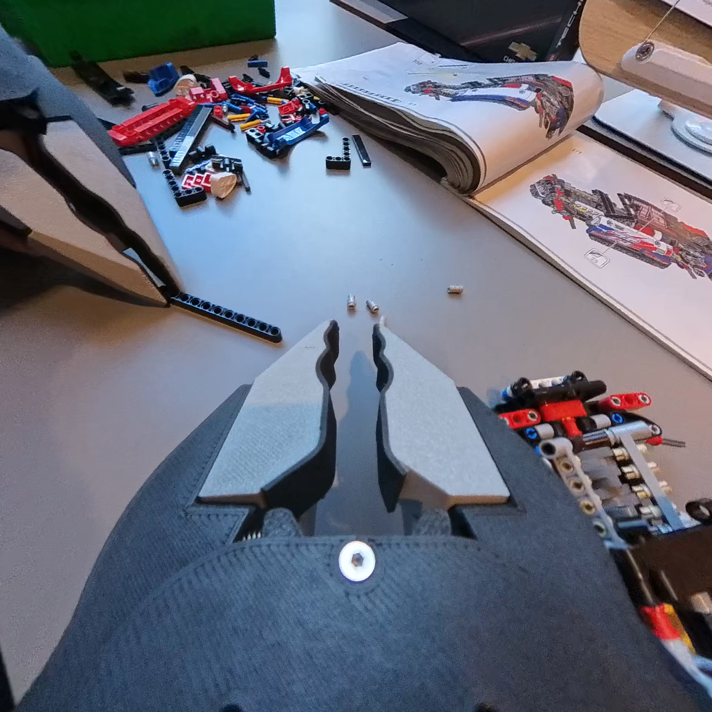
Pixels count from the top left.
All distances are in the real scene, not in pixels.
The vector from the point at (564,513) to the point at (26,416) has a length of 238 millimeters.
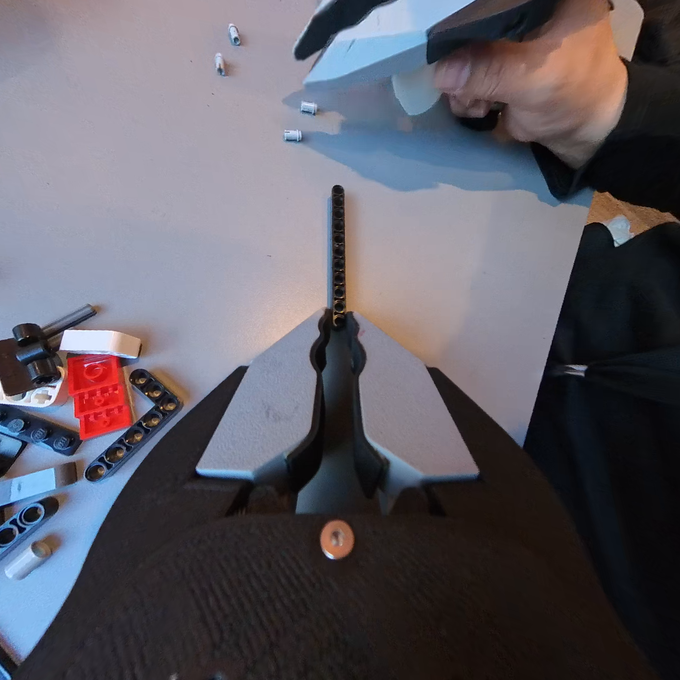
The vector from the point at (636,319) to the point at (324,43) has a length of 254 millimeters.
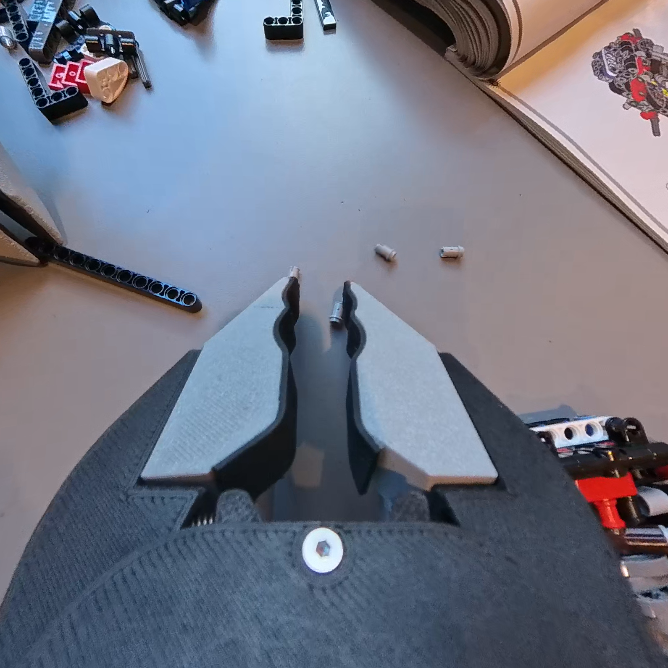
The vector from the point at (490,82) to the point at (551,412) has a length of 178 millimeters.
